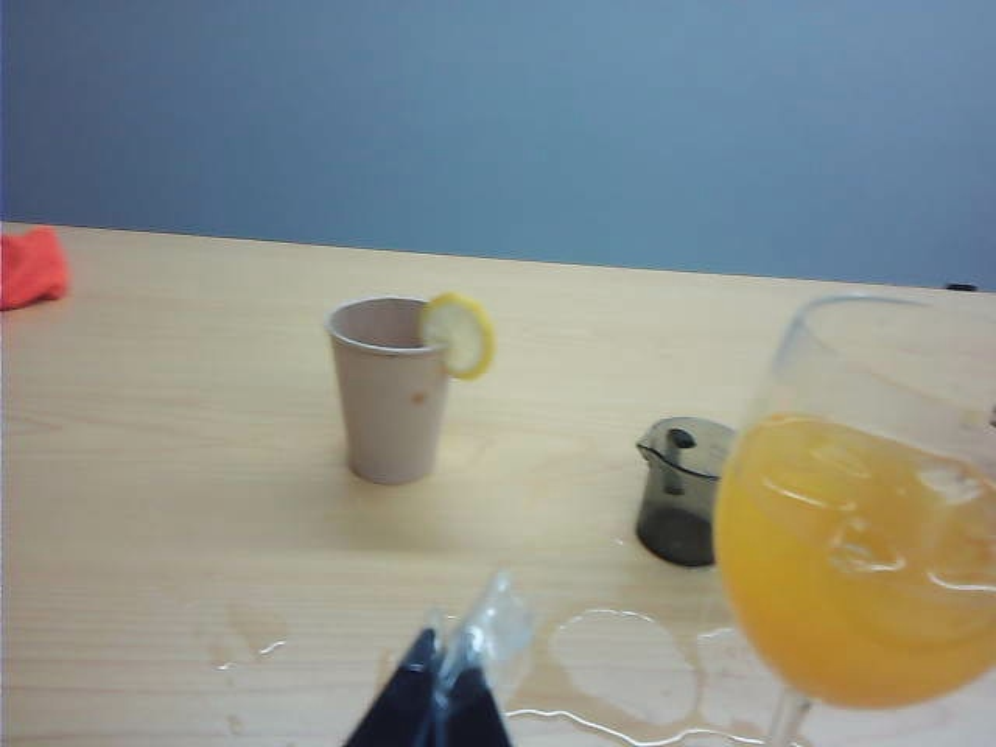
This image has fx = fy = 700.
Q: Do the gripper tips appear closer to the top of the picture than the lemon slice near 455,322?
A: No.
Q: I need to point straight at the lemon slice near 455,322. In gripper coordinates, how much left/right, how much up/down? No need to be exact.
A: The alignment correction needed for the lemon slice near 455,322 in the end effector's frame is 2 centimetres to the left and 8 centimetres down.
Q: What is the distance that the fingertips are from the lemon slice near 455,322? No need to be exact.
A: The gap from the gripper tips to the lemon slice near 455,322 is around 28 centimetres.
